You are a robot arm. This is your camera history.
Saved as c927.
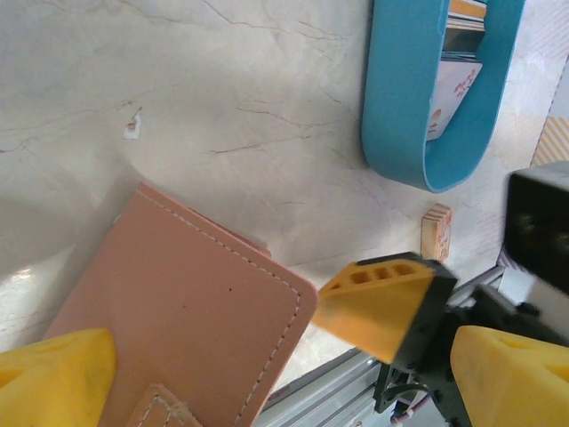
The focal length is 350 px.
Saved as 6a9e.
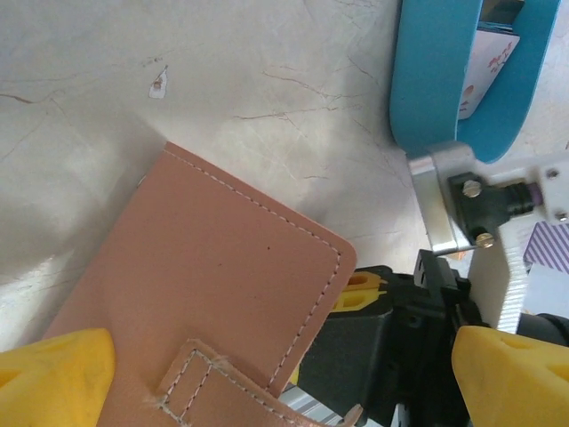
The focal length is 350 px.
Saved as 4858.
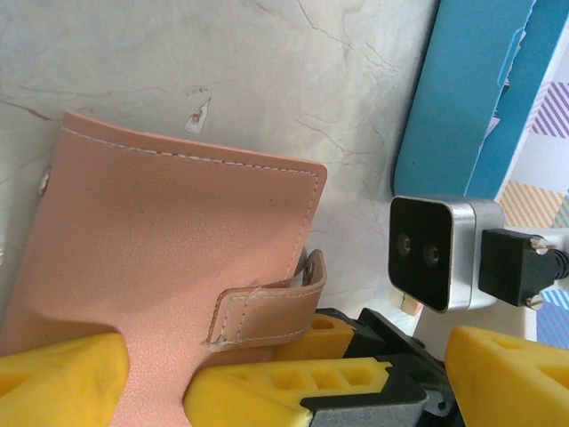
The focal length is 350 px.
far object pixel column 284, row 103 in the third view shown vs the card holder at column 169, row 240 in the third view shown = Pixel column 284, row 103 in the third view shown
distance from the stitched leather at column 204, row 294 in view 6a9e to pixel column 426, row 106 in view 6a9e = 14.3 cm
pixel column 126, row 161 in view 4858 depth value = 7.2 cm
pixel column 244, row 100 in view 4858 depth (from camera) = 10.9 cm
